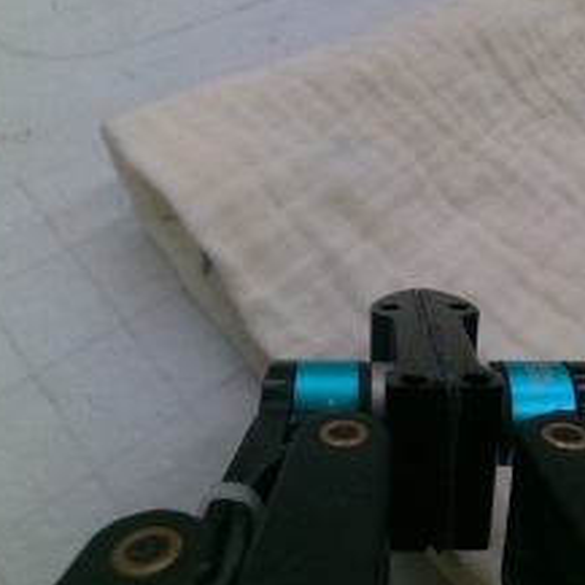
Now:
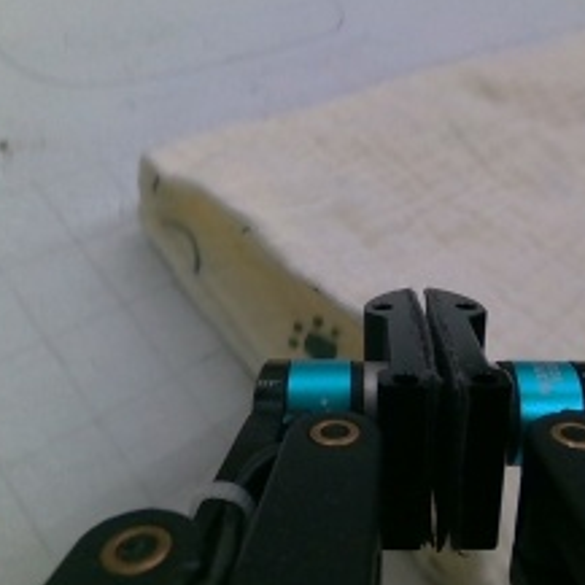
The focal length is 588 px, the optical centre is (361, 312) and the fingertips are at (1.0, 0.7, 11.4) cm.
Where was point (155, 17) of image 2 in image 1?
out of view
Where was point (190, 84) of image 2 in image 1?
[196, 43]
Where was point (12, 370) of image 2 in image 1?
out of view
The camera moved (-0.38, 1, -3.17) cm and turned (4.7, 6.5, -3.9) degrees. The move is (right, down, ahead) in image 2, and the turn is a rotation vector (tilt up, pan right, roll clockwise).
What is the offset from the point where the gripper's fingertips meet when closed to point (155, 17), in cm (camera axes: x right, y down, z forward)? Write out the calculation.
Match in image 1: out of view, so can't triangulate
Depth by eye ~ 22.4 cm
Right of the camera ~ -8.0 cm
Down from the camera ~ -11.4 cm
Offset = (right, down, depth) - fingertips = (-8.0, -11.4, 22.4) - (1.0, 0.7, 11.4) = (-9.0, -12.1, 11.0) cm
Between the fingers? no
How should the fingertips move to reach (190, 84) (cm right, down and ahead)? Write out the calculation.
Match in image 1: (196, 43)
Lens distortion: small
Corrected for the turn = (196, 43) rotated by (-4.7, -6.5, 3.9) degrees = (146, 78)
Disparity in x = 146 - 190 = -44 px
Pixels from centre = 146 - 361 = -215 px
Depth = (focal length * move right - pixels from centre * move ahead) / disparity = (588 * (-0.38) - (-215) * (-3.17)) / (-44) = (-223.44 - 681.55) / (-44) = -904.99 / (-44) = 20.6 cm
Right of the camera ~ -6.1 cm
Down from the camera ~ -8.1 cm
Offset = (right, down, depth) - fingertips = (-6.1, -8.1, 20.6) - (1.0, 0.7, 11.4) = (-7.1, -8.8, 9.2) cm
Between the fingers? no
